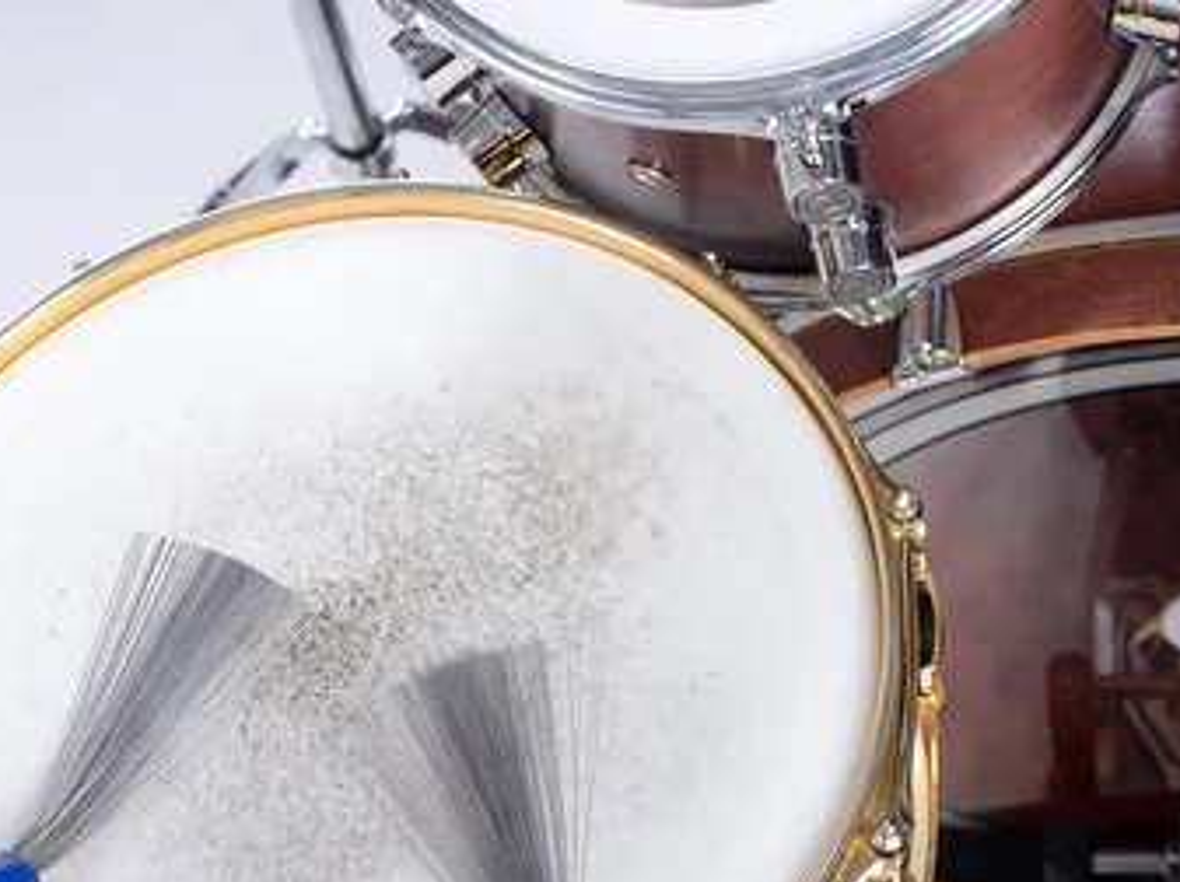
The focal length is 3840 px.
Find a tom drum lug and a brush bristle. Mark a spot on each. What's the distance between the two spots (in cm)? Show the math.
Tom drum lug: at (481, 117), depth ≈ 138.6 cm
Brush bristle: at (498, 796), depth ≈ 121.0 cm
Offset across the image ≈ 24.1 cm
Depth offset = 138.6 − 121.0 = 17.6 cm
Distance = √(offset across the image² + depth offset²) = √(24.1² + 17.6²) = 29.8 cm
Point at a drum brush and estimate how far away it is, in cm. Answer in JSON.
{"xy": [82, 789], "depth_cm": 125.3}
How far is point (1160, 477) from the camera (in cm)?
147.3
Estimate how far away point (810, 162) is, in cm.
126.7
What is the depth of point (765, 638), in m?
1.208
